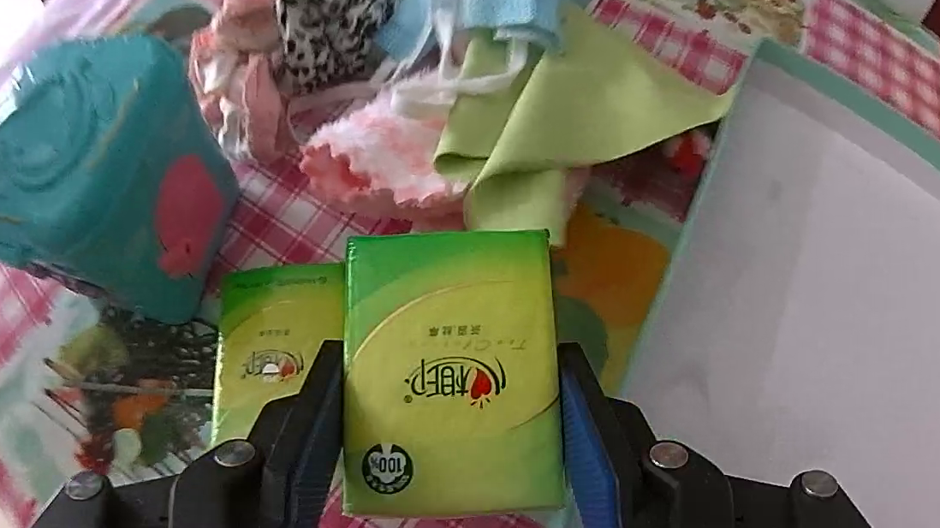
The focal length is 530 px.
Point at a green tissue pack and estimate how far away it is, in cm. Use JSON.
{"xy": [452, 375], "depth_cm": 10.4}
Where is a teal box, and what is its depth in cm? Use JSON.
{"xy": [100, 181], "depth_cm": 12.0}
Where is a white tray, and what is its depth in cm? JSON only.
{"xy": [861, 313], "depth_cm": 16.6}
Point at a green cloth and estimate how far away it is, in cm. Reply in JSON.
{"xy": [595, 101], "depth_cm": 18.3}
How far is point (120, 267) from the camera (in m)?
0.137
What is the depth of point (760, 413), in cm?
15.2
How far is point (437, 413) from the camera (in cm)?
10.2
